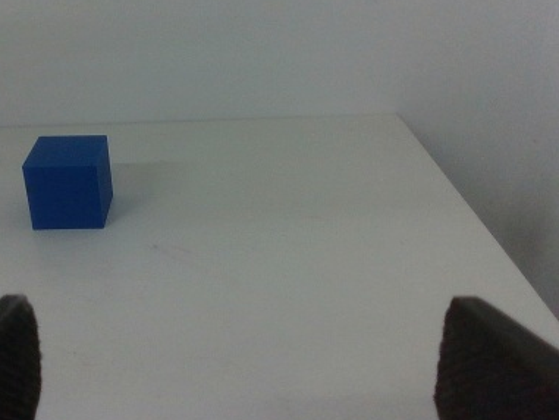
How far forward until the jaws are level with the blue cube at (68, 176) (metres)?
0.323 metres
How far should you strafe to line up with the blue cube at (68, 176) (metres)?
Left by 0.101 metres
